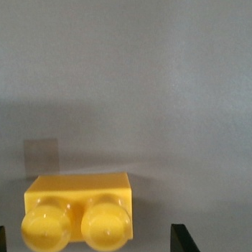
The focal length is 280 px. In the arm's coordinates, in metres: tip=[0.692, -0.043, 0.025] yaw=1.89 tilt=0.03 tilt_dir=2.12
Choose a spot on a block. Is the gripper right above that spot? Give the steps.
Block: pixel (78, 213)
Spot straight below the gripper: (89, 230)
Offset right in the image ≈ -0.006 m
Offset up in the image ≈ 0.010 m
Image right, in the arm's axes = (cos(yaw), sin(yaw)) = (cos(1.89), sin(1.89)) = (-0.314, 0.949)
Image up, in the arm's axes = (-sin(yaw), cos(yaw)) = (-0.949, -0.314)
Move = offset right × image right + offset up × image up = -0.006 × (-0.314, 0.949) + 0.010 × (-0.949, -0.314) = (-0.008, -0.009) m
Target = tip + move = (0.692, -0.043) + (-0.008, -0.009) = (0.684, -0.052) m
Distance to move = √((-0.008)² + (-0.009)²) = 0.012 m
Lined up (within 0.02 m)? 0.012 < 0.02, so yes
